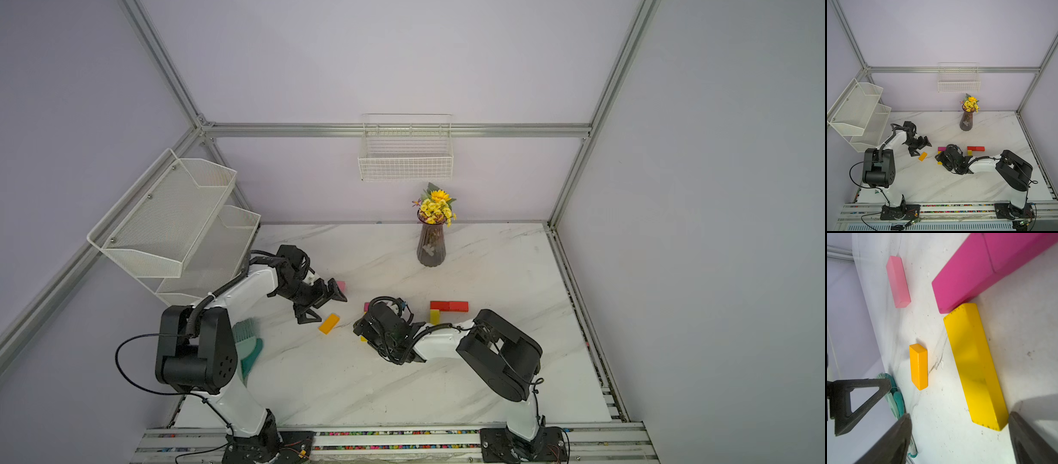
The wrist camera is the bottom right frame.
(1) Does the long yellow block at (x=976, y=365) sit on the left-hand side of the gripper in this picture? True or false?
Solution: false
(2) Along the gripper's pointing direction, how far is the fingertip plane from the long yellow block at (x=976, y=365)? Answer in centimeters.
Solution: 2.1
